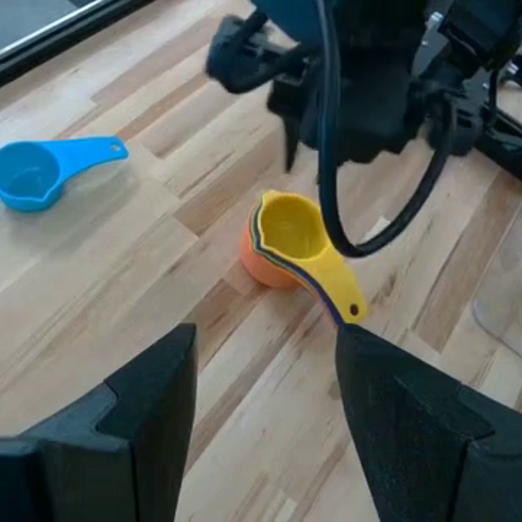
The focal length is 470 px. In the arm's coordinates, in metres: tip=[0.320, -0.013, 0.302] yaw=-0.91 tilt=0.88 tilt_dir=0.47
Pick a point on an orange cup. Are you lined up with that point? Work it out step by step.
Orange cup: at (261, 267)
Where the gripper would land if lowered vertically: (156, 475)
Gap right in the picture ≈ 0.082 m
Gap up in the picture ≈ 0.181 m
Picture right, in the arm's axes = (cos(yaw), sin(yaw)) = (cos(-0.91), sin(-0.91)) = (0.614, -0.790)
Picture up, in the arm's axes = (-sin(yaw), cos(yaw)) = (0.790, 0.614)
Move = gap right * picture right + gap up * picture up = 0.082 * (0.614, -0.790) + 0.181 * (0.790, 0.614) = (0.193, 0.046) m
New position = tip + move = (0.320, -0.013) + (0.193, 0.046) = (0.513, 0.033) m
Distance to move = sqrt(0.193^2 + 0.046^2) = 0.198 m
Lined up (within 0.02 m)? 0.198 >= 0.02, so no
